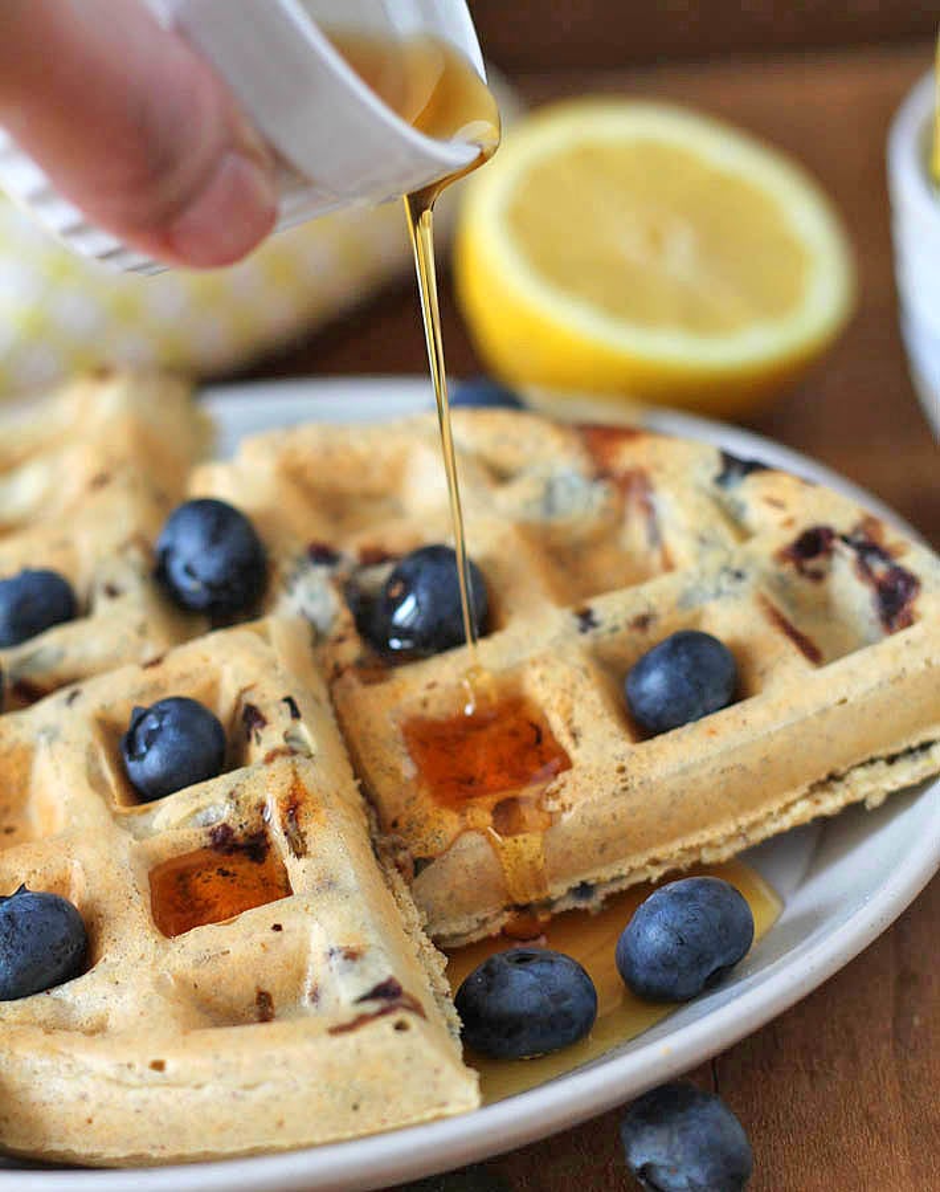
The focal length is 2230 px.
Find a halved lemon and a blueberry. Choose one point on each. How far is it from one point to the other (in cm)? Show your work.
Halved lemon: pixel (649, 258), depth: about 35.4 cm
Blueberry: pixel (526, 1004), depth: about 22.8 cm
Difference across the image: about 9.8 cm
Depth difference = 35.4 - 22.8 = 12.6 cm
Distance = sqrt(difference across the image^2 + depth difference^2) = sqrt(9.8^2 + 12.6^2) = 16.0 cm
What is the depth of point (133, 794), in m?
0.249
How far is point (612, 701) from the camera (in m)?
0.256
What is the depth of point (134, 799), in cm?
24.9
